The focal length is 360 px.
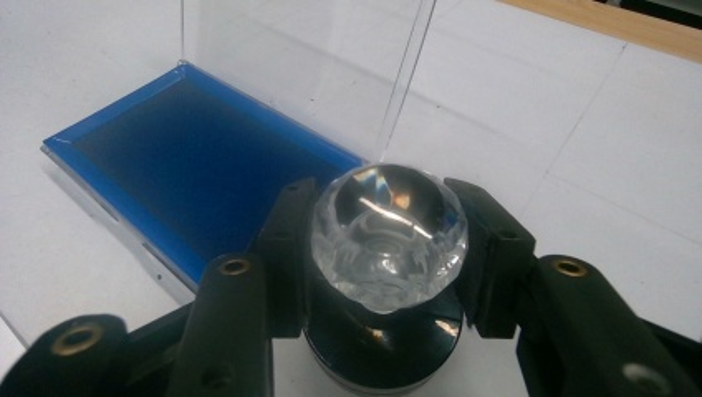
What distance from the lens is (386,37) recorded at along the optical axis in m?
0.255

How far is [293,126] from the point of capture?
0.176 meters

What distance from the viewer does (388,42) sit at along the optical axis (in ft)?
0.823

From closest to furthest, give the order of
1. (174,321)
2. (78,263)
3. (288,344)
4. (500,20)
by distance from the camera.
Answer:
(174,321)
(288,344)
(78,263)
(500,20)

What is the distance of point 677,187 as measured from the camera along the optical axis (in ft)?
0.564

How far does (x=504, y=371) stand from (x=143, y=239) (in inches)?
5.69

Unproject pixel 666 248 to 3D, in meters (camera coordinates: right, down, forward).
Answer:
(0.135, 0.022, 0.152)

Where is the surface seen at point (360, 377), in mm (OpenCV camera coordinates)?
(2, 44, 88)

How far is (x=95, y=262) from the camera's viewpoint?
0.493 feet

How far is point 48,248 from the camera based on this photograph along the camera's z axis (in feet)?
0.506

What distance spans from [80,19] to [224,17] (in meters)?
0.110

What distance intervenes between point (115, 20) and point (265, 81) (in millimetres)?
148

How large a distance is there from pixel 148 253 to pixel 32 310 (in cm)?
4.4

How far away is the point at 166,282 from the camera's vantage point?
0.475ft

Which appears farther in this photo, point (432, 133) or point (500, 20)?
point (500, 20)

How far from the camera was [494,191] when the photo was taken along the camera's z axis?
0.171 metres

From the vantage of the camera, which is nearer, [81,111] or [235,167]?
[235,167]

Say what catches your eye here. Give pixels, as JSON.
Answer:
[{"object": "stamp", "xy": [386, 227]}]
